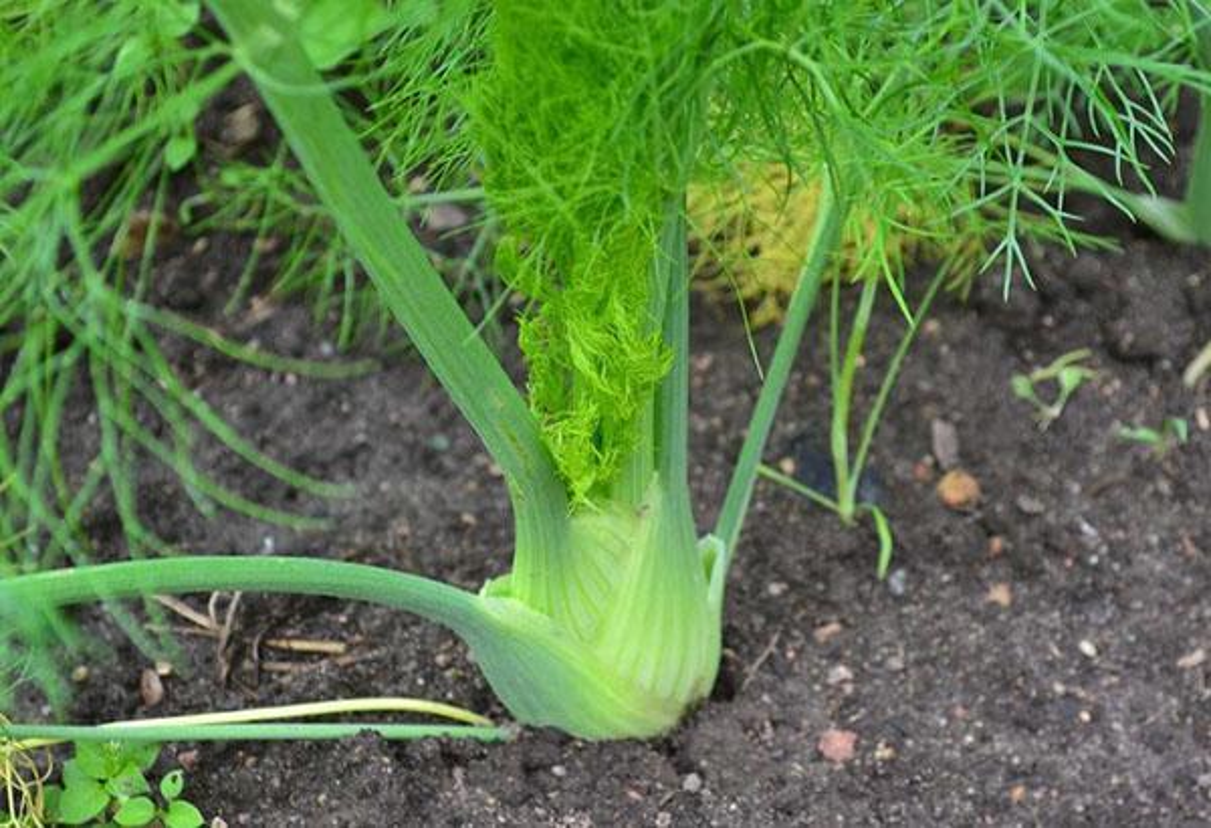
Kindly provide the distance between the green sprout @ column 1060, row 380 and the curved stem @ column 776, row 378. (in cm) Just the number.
17.7
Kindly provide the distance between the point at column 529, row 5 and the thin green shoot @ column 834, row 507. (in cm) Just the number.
28.2
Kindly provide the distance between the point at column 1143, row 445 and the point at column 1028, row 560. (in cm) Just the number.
7.0
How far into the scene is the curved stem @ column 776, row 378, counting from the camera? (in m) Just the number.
0.789
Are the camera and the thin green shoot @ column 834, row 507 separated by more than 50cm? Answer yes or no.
Yes.
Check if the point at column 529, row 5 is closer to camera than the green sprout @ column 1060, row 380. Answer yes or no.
Yes.
